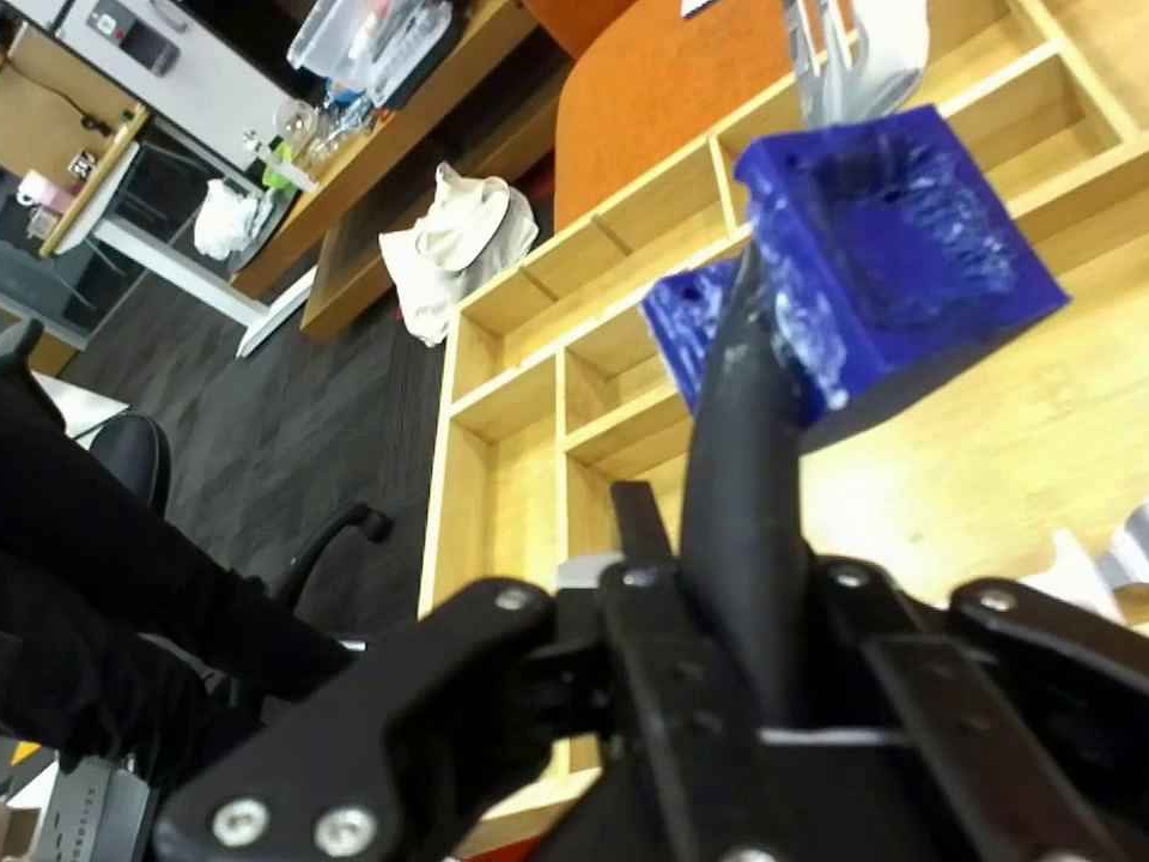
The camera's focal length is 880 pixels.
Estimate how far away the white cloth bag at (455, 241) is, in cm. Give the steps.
Real size: about 34.7 cm
Edges: (400, 308), (505, 182)
Apparent size = sqrt((505 - 400)^2 + (308 - 182)^2) = 164 px
Distance from the camera = focal length * real size / apparent size = 880 * 34.7 / 164 = 186.2 cm
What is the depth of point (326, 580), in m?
1.806
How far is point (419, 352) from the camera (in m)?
2.018
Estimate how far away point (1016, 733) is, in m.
0.088
